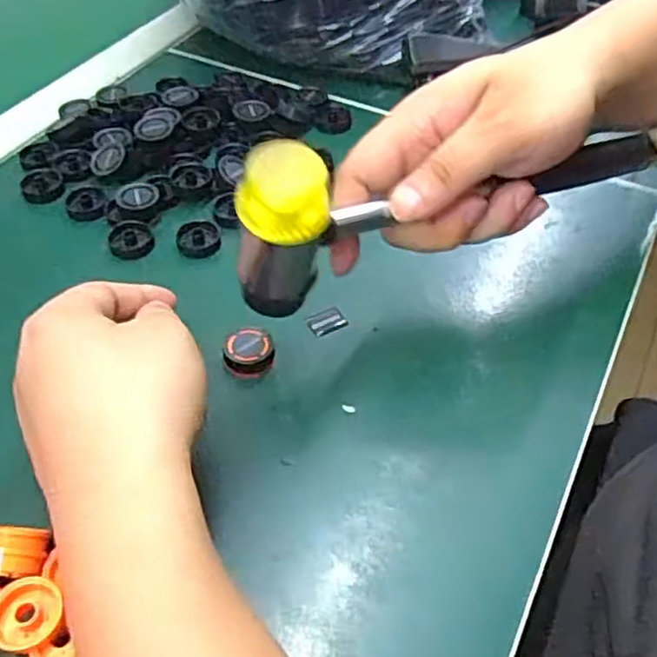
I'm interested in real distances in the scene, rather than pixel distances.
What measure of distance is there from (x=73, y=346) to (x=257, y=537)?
0.121 metres

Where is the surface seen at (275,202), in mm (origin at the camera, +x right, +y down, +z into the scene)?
(-20, -46, 255)

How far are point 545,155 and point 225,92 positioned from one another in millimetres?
284

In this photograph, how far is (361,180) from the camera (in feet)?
0.989

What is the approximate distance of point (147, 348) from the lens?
0.833 ft

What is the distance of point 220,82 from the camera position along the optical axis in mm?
522

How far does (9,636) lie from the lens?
245 mm

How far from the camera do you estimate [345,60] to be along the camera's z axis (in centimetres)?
51.5

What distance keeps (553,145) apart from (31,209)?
0.303m

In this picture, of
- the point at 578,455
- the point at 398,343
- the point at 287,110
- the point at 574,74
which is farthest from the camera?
the point at 287,110

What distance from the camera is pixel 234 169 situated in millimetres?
434

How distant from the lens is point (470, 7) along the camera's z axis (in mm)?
520

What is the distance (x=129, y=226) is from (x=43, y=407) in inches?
7.21

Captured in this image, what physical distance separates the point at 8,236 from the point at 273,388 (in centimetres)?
19.6

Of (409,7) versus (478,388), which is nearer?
(478,388)

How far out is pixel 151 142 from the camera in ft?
1.467

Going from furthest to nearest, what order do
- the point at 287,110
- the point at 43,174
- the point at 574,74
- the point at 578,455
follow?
the point at 287,110 → the point at 43,174 → the point at 578,455 → the point at 574,74

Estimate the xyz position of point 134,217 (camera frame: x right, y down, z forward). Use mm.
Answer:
(-114, -65, 411)

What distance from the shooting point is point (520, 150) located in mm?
288

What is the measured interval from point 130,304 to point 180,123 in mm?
193

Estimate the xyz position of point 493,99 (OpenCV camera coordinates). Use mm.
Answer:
(67, -93, 284)

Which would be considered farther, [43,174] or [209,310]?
[43,174]

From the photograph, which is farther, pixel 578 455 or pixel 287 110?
pixel 287 110
